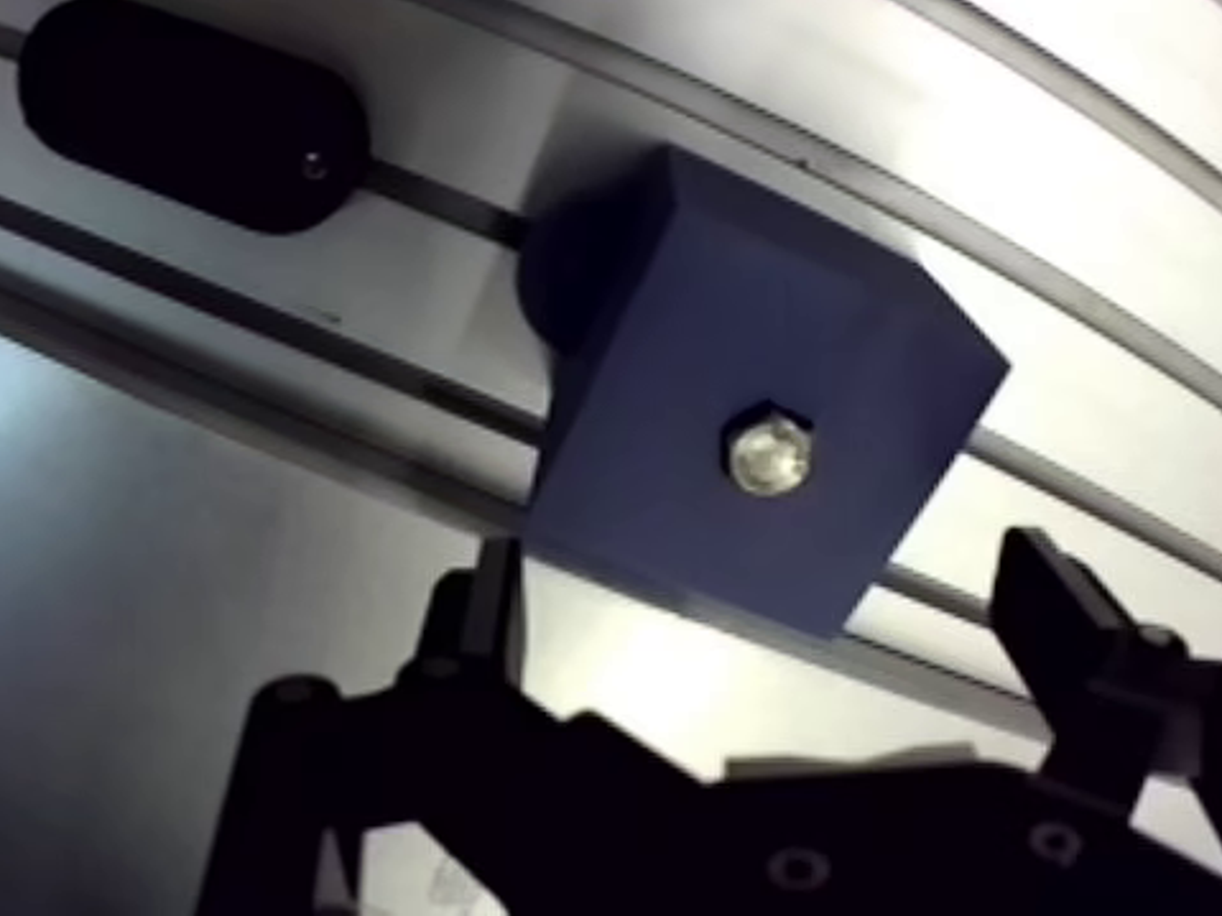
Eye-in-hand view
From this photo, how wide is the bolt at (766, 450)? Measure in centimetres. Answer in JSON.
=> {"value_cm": 1.6}
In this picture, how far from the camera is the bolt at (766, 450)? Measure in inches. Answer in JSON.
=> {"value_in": 7.5}
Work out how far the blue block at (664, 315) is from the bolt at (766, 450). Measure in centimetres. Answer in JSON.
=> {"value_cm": 3.4}
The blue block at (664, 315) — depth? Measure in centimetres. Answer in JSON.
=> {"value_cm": 18.0}
